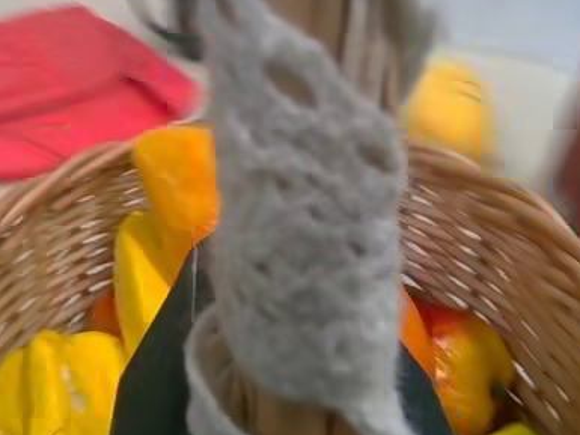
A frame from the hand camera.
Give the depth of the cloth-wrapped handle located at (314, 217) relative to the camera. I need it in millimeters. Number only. 54
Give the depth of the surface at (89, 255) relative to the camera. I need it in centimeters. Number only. 22.3
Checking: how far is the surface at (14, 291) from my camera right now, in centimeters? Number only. 19.7
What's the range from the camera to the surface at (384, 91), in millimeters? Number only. 54
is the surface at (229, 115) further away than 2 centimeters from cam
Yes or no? Yes.
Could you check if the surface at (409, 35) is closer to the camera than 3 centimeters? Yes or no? No.
